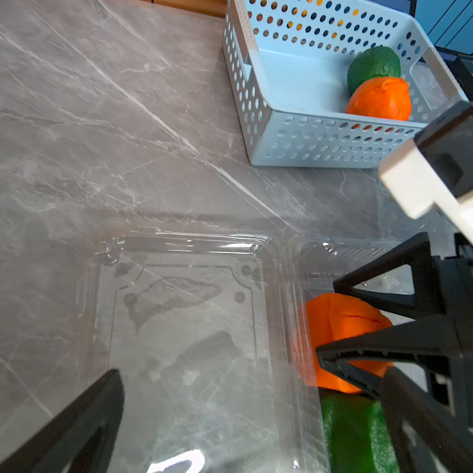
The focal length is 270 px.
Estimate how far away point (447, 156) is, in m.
0.12
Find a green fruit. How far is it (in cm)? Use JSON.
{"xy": [377, 63], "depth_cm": 35.5}
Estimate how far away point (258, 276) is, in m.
0.24
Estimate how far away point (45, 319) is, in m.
0.18
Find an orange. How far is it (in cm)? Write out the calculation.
Location: (379, 99)
Edge pixels: (353, 93), (410, 100)
Apparent span = sqrt((410 - 353)^2 + (100 - 93)^2) = 57 px
Actual span: about 6.8 cm
Distance = focal length * actual span / apparent span = 270 * 6.8 / 57 = 32.2 cm
